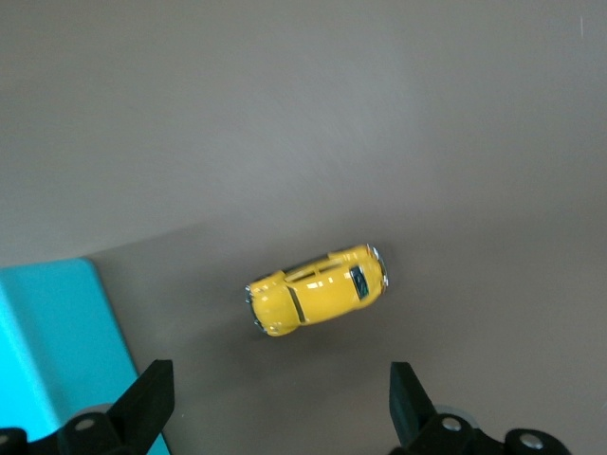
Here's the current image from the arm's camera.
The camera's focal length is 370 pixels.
The span of the car at [316, 290] from edge to edge is 0.045 m.
Taking its longest dimension, the car at [316, 290] measures about 0.108 m.
The picture puts the car at [316, 290] at a depth of 0.265 m.
The distance between the camera and the teal bin at [53, 340] comes out to 0.231 m.
